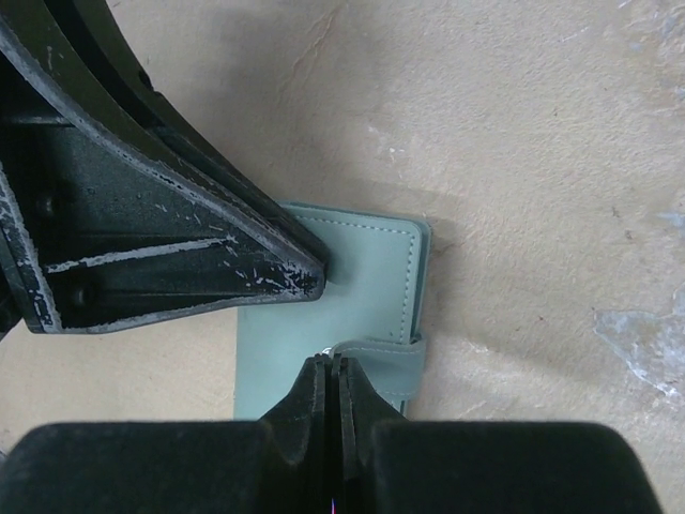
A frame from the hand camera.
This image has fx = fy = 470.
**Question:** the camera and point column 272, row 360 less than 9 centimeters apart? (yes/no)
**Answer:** no

